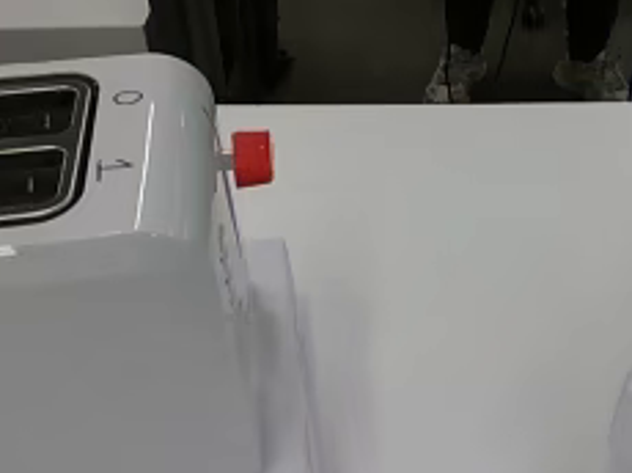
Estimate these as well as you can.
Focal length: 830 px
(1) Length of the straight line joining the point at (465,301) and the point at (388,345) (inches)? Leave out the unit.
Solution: 2.6
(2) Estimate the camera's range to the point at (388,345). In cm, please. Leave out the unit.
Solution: 56.4
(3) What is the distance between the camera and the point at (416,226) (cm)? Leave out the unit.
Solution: 64.3
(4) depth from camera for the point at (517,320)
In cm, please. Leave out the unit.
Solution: 57.3
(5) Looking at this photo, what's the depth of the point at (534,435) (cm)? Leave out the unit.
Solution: 51.0
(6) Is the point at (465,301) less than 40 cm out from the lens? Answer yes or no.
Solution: no
